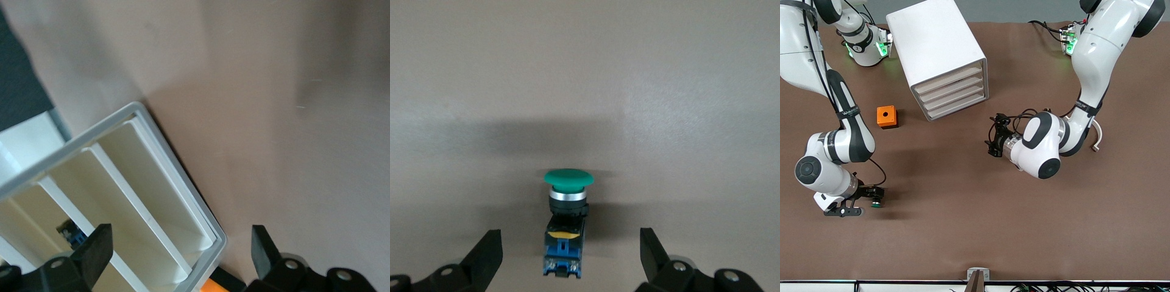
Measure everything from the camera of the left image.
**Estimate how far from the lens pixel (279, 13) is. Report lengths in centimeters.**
Close to 16.2 cm.

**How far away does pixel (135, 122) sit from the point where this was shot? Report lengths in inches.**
The depth is 13.2 in.

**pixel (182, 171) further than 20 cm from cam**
yes

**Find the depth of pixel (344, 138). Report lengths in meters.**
0.182 m or so.

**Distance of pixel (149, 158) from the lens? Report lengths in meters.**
Close to 0.367 m.

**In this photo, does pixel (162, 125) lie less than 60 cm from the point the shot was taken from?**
yes

